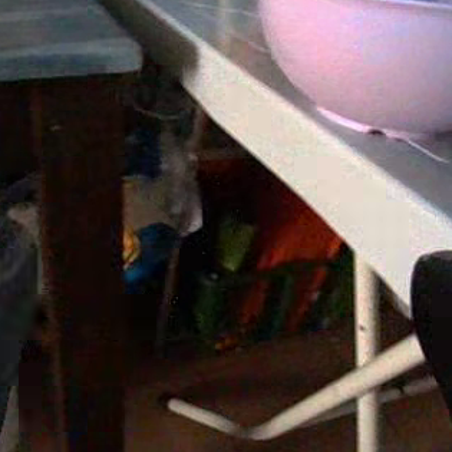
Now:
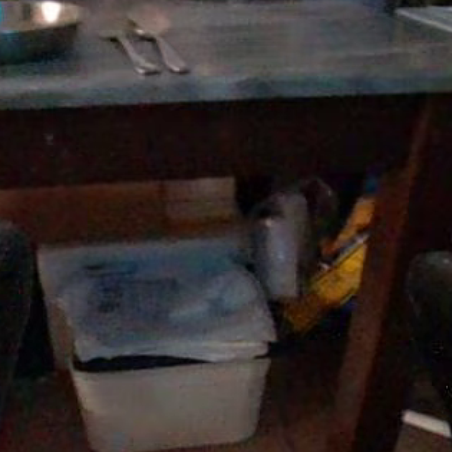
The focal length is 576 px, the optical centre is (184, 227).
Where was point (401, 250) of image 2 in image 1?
[50, 270]
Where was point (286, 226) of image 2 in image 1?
[29, 215]
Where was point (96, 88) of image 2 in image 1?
out of view
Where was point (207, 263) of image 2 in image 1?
out of view
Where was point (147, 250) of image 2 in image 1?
out of view
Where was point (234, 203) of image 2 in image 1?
out of view
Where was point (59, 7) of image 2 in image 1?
out of view
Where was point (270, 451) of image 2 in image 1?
out of view
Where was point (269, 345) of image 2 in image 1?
out of view
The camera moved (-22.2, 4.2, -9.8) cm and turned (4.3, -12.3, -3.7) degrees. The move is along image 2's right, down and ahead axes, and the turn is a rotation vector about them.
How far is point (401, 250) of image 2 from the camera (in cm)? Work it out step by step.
In image 1: (50, 270)
Lens distortion: small
Corrected for the turn = (50, 270) rotated by (-4.3, 12.3, 3.7) degrees = (172, 308)
Shift in x = 172 - 401 = -229 px
Pixels from centre = 172 - 184 = -12 px
Depth = (focal length · move right - pixels from centre · move ahead) / shift = (576 · (-22.2) - (-12) · (-9.8)) / (-229) = (-12787.2 - 117.6) / (-229) = -12904.8 / (-229) = 56.4 cm
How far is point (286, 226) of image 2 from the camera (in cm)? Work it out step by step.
In image 1: (29, 215)
Lens distortion: small
Corrected for the turn = (29, 215) rotated by (-4.3, 12.3, 3.7) degrees = (156, 252)
Shift in x = 156 - 286 = -130 px
Pixels from centre = 156 - 184 = -28 px
Depth = (focal length · move right - pixels from centre · move ahead) / shift = (576 · (-22.2) - (-28) · (-9.8)) / (-130) = (-12787.2 - 274.4) / (-130) = -13061.6 / (-130) = 100.5 cm
